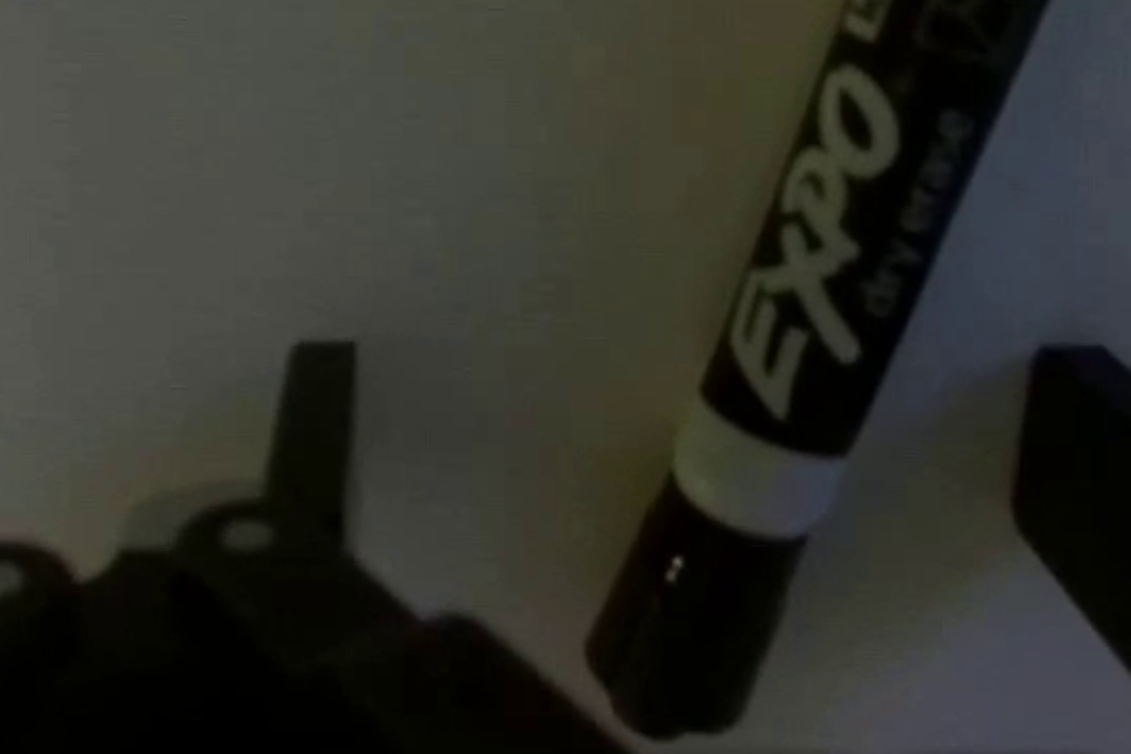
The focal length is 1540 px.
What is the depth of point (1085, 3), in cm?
15.0
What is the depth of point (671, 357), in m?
0.165
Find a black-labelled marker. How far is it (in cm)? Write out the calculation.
Location: (907, 91)
Opposite edges: (802, 114), (971, 183)
Span in pixels = sqrt((971 - 802)**2 + (183 - 114)**2) = 183 px
Real span ~ 1.6 cm
Depth = focal length * real span / span in pixels = 1540 * 1.6 / 183 = 13.5 cm
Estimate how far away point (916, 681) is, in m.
0.177
